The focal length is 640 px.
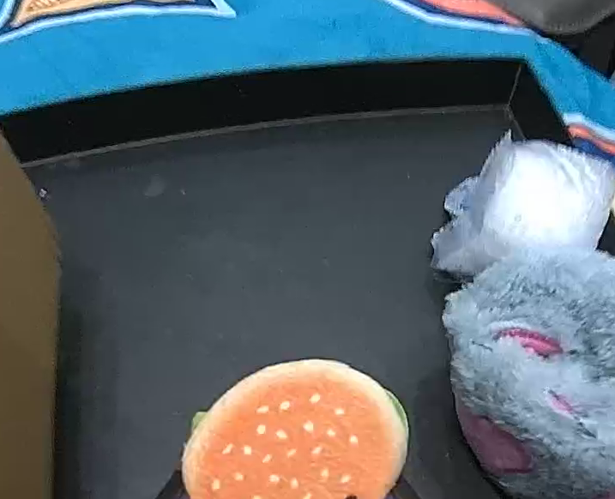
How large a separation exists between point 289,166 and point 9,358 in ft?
0.539

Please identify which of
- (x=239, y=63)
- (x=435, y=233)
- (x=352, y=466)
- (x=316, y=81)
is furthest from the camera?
(x=239, y=63)

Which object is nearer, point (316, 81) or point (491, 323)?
point (491, 323)

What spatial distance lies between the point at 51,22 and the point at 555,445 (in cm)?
39.7

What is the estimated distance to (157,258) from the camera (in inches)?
10.52

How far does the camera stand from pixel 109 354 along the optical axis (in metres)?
0.240

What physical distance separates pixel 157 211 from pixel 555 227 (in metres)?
0.169

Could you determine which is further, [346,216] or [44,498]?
[346,216]

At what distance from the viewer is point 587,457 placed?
0.535ft

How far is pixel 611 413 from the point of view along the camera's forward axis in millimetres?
167

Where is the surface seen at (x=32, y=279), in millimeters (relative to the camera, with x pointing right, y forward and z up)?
(-93, 202, -8)

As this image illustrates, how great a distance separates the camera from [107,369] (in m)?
0.235

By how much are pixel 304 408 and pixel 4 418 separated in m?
0.093

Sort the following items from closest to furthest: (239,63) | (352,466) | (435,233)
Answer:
1. (352,466)
2. (435,233)
3. (239,63)

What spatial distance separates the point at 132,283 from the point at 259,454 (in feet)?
0.500

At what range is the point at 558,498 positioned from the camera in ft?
0.596

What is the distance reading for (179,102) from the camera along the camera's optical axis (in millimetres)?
296

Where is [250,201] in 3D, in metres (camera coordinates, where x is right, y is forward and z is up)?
(-0.025, 0.286, 0.022)

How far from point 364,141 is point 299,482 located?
8.46 inches

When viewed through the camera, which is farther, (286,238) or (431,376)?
(286,238)

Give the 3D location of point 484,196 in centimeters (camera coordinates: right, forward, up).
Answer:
(6.3, 22.4, 2.0)

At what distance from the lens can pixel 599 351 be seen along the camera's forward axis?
18.1 centimetres

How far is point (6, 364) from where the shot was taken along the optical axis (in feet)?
0.563
